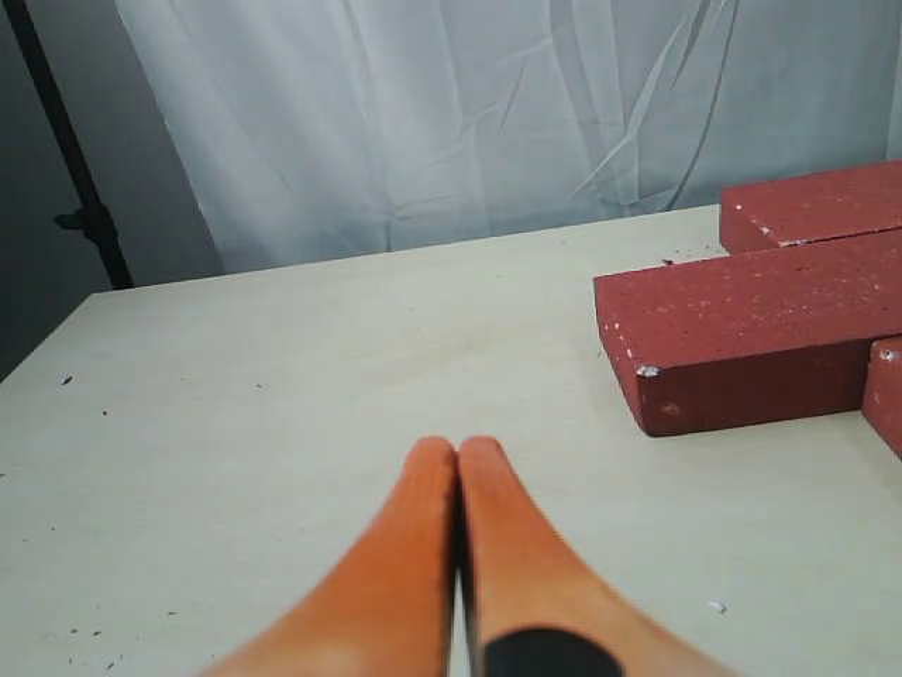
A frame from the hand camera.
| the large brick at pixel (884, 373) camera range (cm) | 35.7 |
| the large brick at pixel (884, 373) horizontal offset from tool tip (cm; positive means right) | +22.1 |
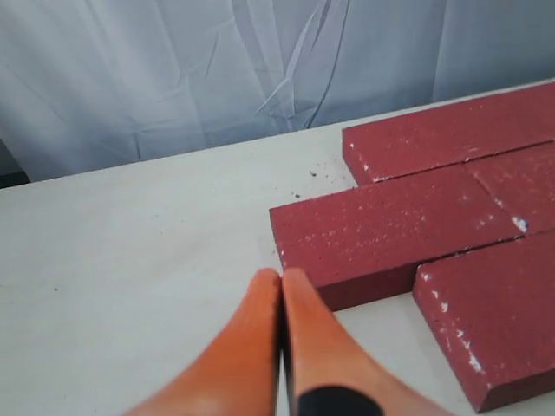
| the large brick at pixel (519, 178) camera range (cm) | 47.8 |
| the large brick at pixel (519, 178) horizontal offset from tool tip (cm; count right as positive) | +26.8 |
